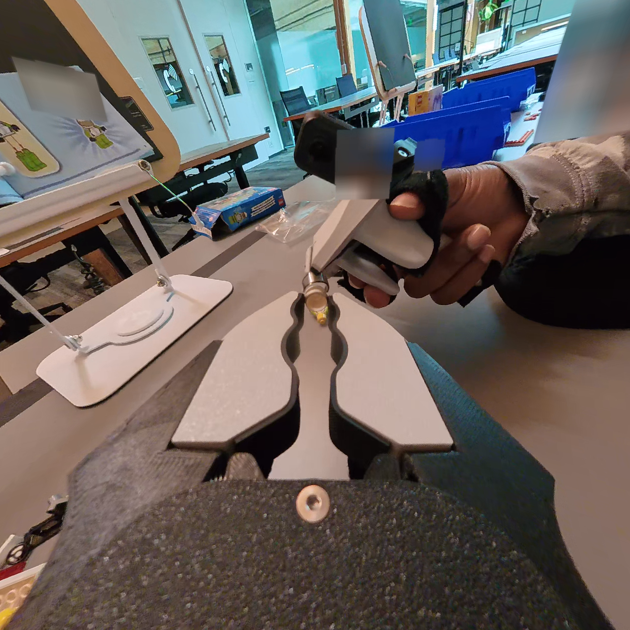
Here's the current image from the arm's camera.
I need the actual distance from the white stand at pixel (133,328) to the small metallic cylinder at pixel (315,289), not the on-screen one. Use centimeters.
32.6 centimeters

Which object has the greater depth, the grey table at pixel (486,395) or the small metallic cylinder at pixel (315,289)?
The grey table

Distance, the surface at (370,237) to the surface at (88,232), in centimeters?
171.2 centimeters

